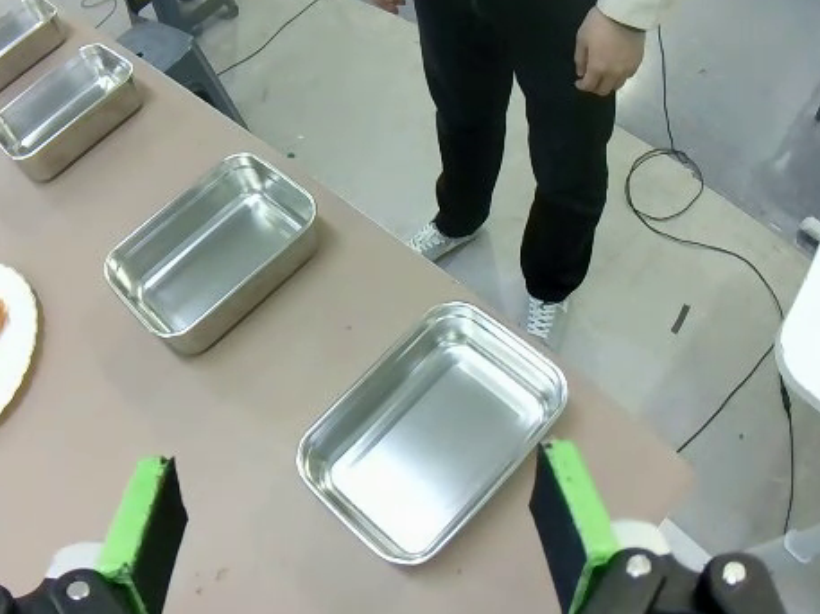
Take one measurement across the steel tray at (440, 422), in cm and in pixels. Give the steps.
Physical size ~ 18.8 cm
Opposite edges: (343, 521), (522, 342)
Size in pixels = sqrt((522 - 343)**2 + (521 - 342)**2) = 253 px
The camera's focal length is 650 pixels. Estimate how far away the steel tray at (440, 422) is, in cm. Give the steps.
Depth = focal length * physical size / size in pixels = 650 * 18.8 / 253 = 48.3 cm
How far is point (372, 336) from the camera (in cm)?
55.2
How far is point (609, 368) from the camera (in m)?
1.390
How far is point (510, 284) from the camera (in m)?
1.541
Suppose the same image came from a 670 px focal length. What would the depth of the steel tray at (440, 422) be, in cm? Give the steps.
Depth = focal length * physical size / size in pixels = 670 * 18.8 / 253 = 49.8 cm
